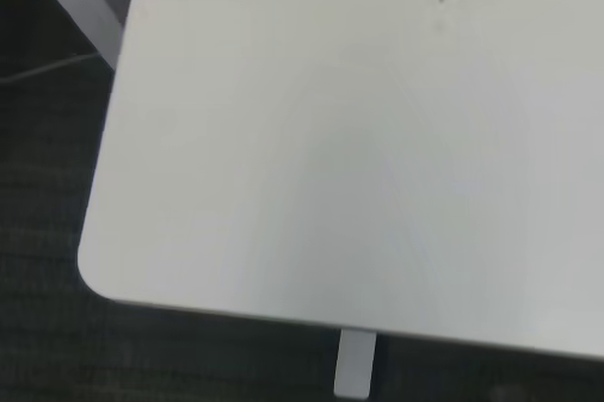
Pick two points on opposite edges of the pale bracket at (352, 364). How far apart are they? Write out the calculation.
Actual size ≈ 6.8 cm
Edge pixels: (337, 362), (372, 367)
Size in the image = sqrt((372 - 337)^2 + (367 - 362)^2) = 35 px
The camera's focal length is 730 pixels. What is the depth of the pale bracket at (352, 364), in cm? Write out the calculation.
Distance from the camera = focal length * actual size / size in the image = 730 * 6.8 / 35 = 141.8 cm
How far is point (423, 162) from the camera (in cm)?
49.4
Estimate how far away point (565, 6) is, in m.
0.517
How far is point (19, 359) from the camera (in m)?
1.458
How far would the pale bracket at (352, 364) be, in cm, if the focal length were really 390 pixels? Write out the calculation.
Distance from the camera = focal length * actual size / size in the image = 390 * 6.8 / 35 = 75.8 cm
